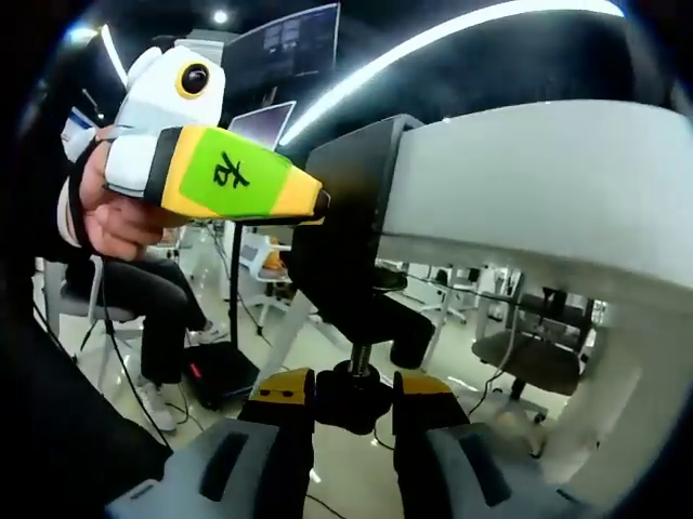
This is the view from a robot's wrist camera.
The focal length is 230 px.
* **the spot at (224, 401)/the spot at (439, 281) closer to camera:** the spot at (224, 401)
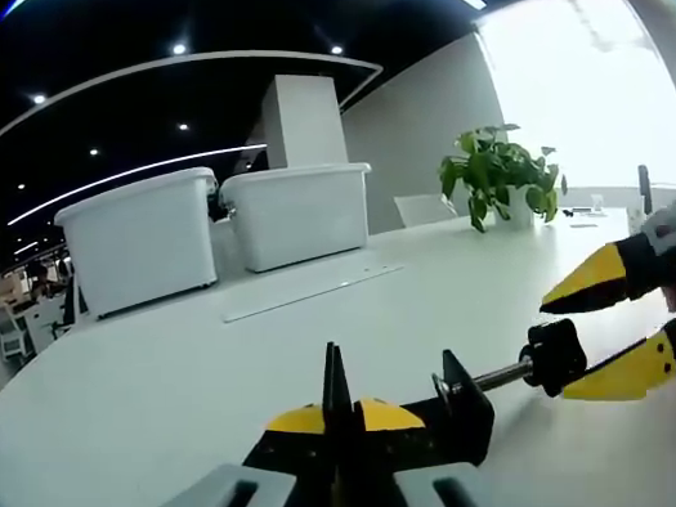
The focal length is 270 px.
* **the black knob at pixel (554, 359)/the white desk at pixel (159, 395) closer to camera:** the black knob
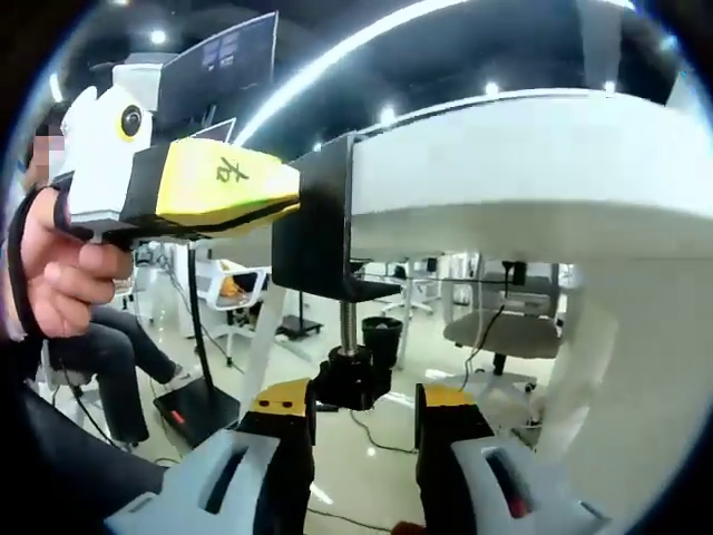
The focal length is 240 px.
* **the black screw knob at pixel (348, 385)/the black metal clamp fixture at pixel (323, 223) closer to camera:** the black metal clamp fixture
